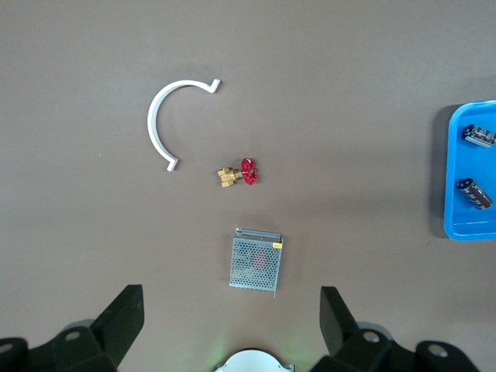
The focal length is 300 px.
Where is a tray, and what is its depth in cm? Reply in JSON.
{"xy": [470, 160], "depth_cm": 57.6}
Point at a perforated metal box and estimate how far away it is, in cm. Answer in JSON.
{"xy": [257, 249], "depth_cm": 60.9}
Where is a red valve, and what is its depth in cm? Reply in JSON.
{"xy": [249, 170], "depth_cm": 56.7}
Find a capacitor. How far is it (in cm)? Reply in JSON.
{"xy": [476, 195], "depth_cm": 56.5}
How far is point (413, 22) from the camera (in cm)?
52.9
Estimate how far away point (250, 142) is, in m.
0.594
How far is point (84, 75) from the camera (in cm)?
58.3
